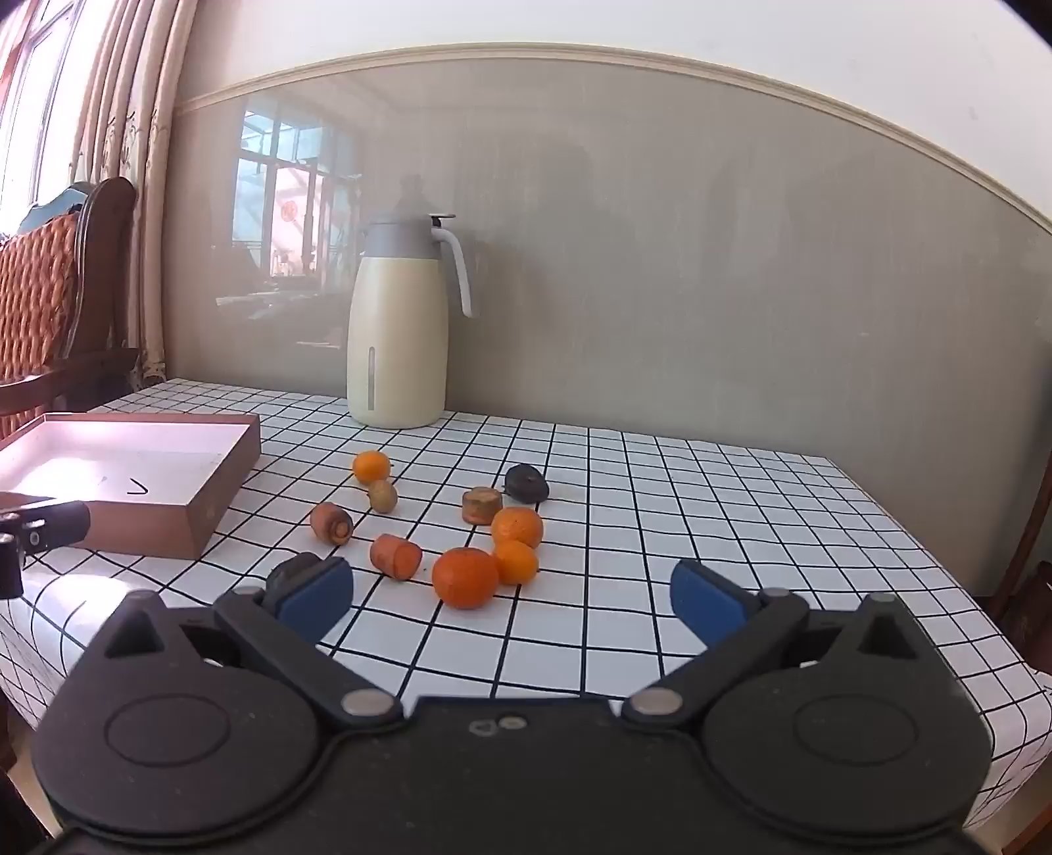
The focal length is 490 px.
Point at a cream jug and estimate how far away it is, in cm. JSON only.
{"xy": [400, 321], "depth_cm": 57.7}
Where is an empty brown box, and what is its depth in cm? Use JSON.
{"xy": [132, 473], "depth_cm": 40.6}
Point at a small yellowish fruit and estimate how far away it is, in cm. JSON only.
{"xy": [382, 496], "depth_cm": 40.9}
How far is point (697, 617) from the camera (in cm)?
10.8
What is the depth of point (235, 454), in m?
0.407
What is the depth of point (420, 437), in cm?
60.5
